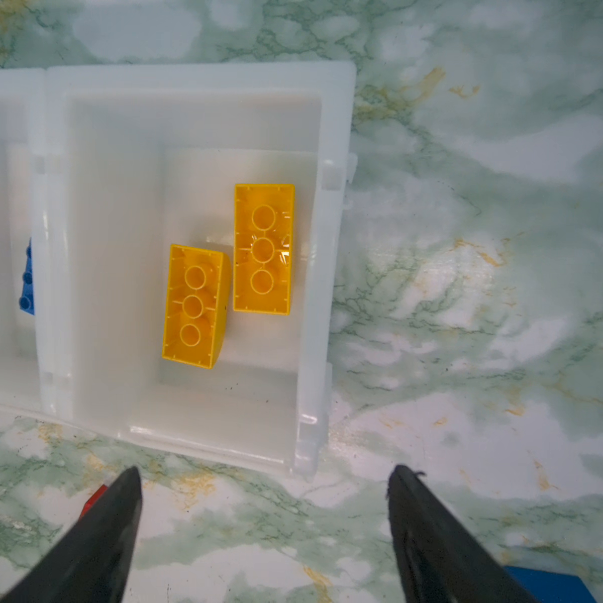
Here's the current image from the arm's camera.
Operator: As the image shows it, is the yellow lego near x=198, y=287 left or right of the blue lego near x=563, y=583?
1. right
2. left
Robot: 2
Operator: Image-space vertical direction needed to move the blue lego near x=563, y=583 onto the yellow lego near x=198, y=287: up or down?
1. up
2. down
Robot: 1
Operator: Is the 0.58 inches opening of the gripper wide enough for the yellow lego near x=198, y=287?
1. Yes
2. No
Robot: 2
